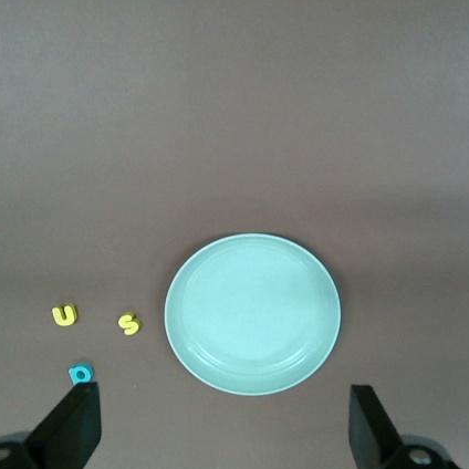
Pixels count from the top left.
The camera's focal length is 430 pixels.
> How far in front of the end effector tip, along its axis, is the blue plate @ (252, 303)?
1. 33 cm
2. 19 cm
1
> how far sideways is the blue plate @ (252, 303) from the tool tip
No need to be exact.
right by 1 cm
